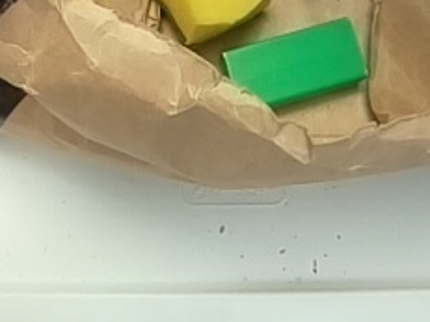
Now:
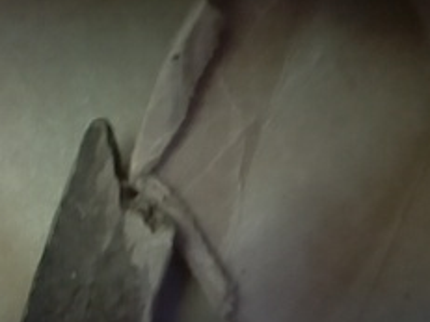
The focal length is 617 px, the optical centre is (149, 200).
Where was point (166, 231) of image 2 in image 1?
out of view
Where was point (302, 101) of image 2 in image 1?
out of view
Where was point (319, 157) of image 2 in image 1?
out of view
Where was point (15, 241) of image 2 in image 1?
out of view
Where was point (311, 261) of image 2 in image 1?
out of view
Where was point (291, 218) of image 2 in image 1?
out of view
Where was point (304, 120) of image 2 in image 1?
out of view
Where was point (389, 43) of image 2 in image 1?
out of view
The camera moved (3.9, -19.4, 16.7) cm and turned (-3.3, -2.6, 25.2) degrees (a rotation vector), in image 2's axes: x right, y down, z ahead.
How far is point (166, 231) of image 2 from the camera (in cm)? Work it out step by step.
Match in image 1: out of view, so can't triangulate
Depth by eye ≈ 9.3 cm
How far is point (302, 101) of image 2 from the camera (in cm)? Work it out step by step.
Match in image 1: out of view, so can't triangulate
Depth by eye ≈ 10.4 cm
